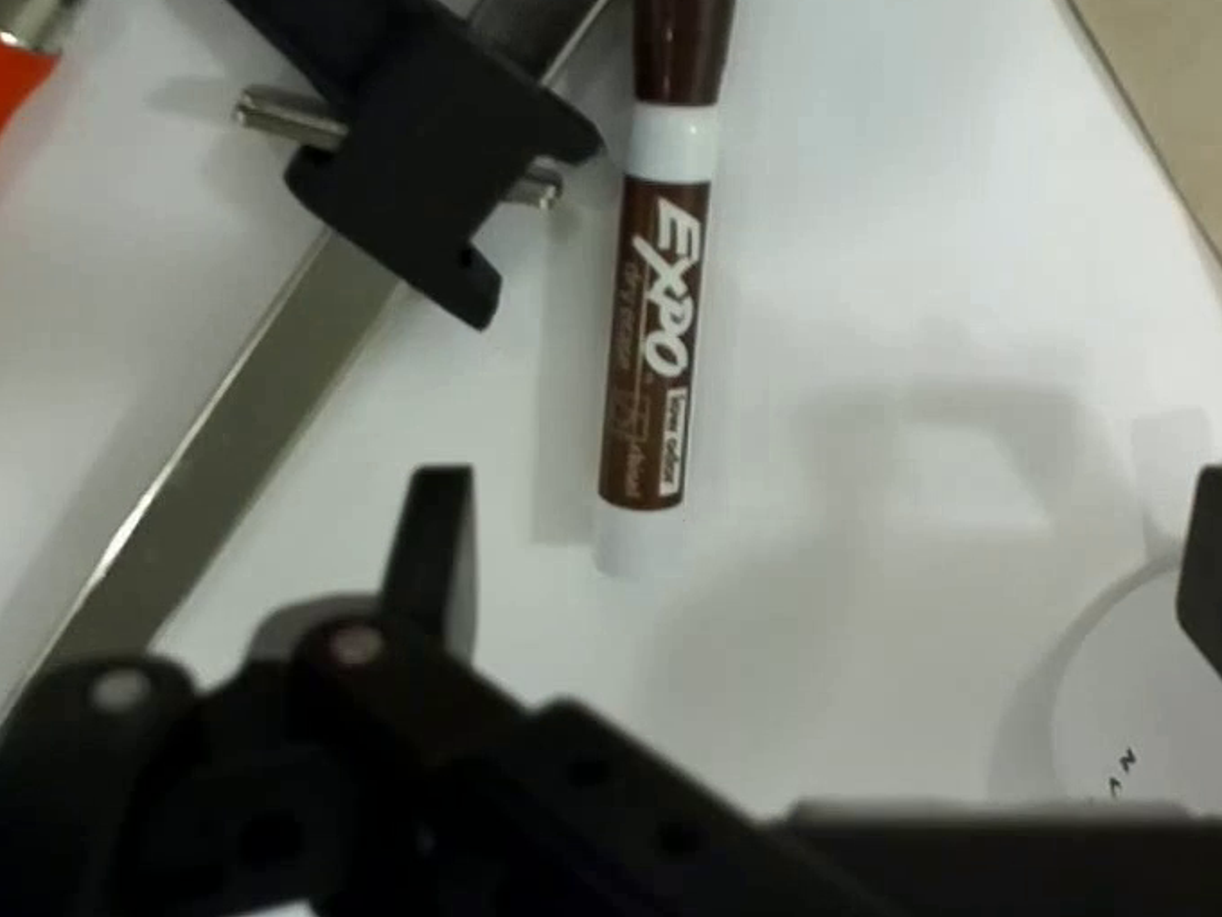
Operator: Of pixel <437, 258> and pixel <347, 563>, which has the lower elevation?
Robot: Pixel <347, 563>
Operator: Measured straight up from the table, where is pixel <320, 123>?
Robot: 0.019 m
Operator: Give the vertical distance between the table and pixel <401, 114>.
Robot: 0.022 m
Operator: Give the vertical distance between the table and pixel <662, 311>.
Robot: 0.017 m
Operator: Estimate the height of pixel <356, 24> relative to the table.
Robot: 0.017 m
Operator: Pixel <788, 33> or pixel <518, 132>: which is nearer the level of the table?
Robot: Pixel <788, 33>
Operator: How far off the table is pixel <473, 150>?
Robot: 0.023 m
